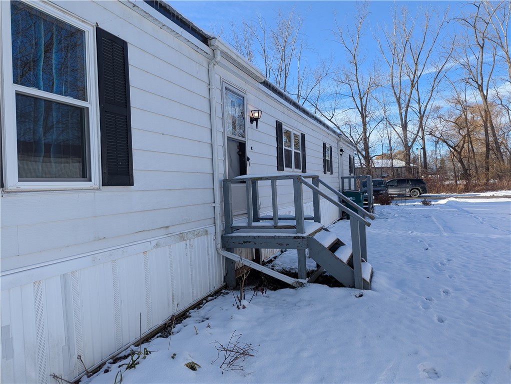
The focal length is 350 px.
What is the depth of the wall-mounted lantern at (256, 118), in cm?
611.8
